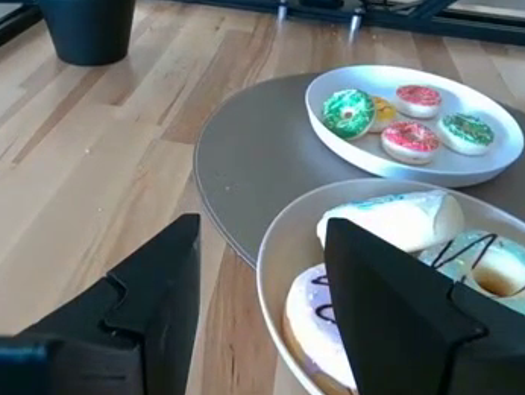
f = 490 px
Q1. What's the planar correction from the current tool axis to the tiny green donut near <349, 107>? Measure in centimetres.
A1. The alignment correction needed for the tiny green donut near <349, 107> in the end effector's frame is 9.6 centimetres right and 5.4 centimetres down.

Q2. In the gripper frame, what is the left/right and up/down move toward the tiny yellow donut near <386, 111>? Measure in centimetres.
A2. Aligning the claw with the tiny yellow donut near <386, 111> in the gripper's own frame takes 13.6 centimetres right and 6.3 centimetres down.

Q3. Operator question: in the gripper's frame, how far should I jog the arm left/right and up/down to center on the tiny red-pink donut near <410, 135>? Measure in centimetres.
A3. The alignment correction needed for the tiny red-pink donut near <410, 135> in the tool frame is 14.5 centimetres right and 7.3 centimetres down.

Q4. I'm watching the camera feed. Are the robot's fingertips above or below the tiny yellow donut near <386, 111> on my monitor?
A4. In the photo, the robot's fingertips are below the tiny yellow donut near <386, 111>.

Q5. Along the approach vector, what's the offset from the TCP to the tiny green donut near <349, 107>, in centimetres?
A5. 33.5 centimetres or so.

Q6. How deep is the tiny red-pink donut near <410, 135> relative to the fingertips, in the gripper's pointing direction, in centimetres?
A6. Around 31.0 centimetres forward.

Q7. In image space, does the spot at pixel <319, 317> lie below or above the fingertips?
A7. The spot at pixel <319, 317> appears below the fingertips in the photo.

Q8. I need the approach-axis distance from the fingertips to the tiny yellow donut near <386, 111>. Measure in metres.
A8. 0.356 metres more.

